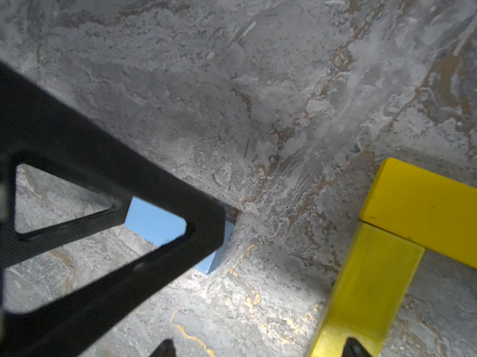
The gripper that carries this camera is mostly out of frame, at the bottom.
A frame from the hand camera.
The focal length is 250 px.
**Question:** Camera view: the yellow block @ (382, 260) left or right of the gripper?
**Answer:** right

**Question:** Compute the distance along the gripper's forward axis from the finger tips to the yellow block @ (382, 260). Roughly is fine. Don't use digits.
**Answer:** four centimetres

**Question:** How much reach is still needed along the approach axis to get level with the light blue block @ (157, 224)? Roughly is fine. Don't use digits.
**Answer:** six centimetres

**Question:** Please report the left/right offset of the light blue block @ (157, 224) from the gripper. Roughly is fine. Don't use digits.
**Answer:** left six centimetres

